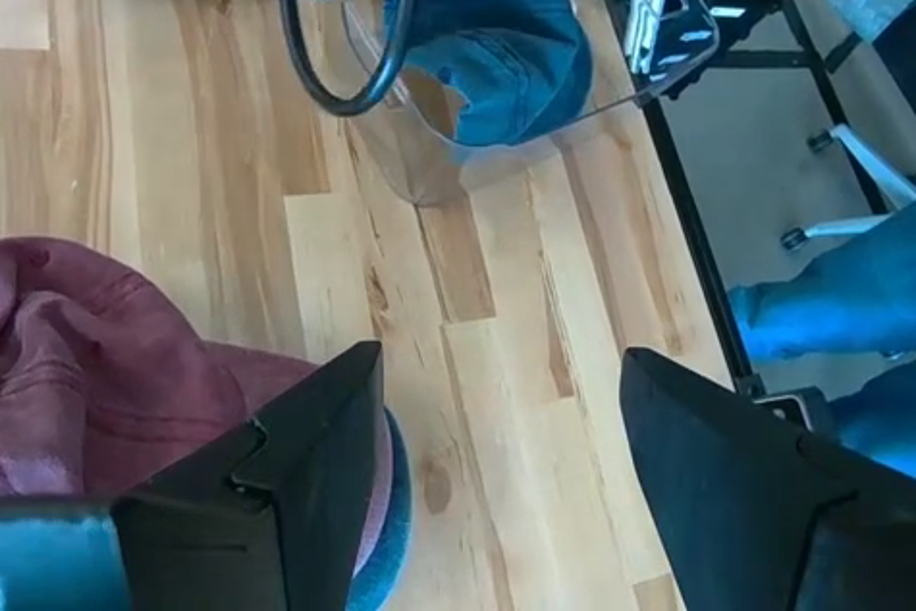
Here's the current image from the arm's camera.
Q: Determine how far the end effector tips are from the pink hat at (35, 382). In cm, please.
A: Close to 23.3 centimetres.
